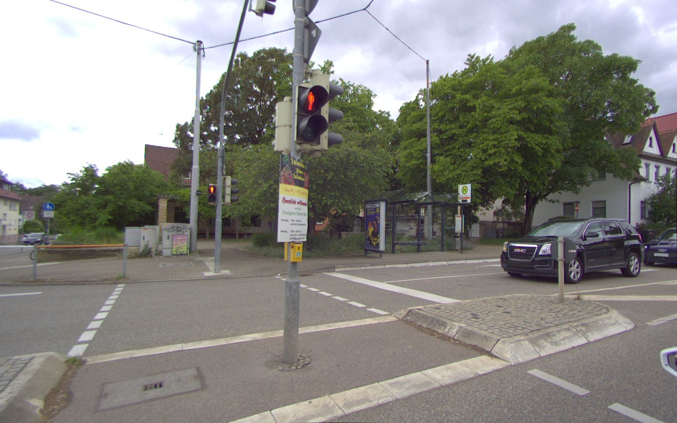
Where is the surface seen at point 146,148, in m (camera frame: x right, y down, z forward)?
(-24.24, -7.81, 43.26)

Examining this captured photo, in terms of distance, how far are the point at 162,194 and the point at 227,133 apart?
10.4m

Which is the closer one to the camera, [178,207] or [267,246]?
[267,246]

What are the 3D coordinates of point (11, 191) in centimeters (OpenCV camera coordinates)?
(-5452, -362, 5750)

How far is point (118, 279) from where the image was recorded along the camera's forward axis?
9.72 metres

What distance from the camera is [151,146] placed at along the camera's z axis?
1730 inches

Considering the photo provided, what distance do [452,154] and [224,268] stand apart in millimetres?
16142

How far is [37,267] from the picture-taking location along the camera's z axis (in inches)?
473

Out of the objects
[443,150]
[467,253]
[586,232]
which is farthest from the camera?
[443,150]

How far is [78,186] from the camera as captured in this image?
2367 cm

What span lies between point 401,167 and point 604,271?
1534cm

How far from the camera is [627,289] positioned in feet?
24.6

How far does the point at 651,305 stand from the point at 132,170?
91.6 ft

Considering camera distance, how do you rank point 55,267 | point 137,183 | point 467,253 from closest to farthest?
point 55,267 → point 467,253 → point 137,183

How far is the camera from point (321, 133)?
12.1ft

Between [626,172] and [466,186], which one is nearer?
[466,186]

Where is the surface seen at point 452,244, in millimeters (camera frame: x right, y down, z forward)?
(5804, 1495, 18048)

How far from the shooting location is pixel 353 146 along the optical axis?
13.6 meters

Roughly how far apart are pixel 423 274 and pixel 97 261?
39.1 ft

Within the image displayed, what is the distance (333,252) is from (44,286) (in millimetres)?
9881

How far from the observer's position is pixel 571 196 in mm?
32142

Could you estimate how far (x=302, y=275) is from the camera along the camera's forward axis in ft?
33.5

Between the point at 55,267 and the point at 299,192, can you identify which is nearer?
the point at 299,192
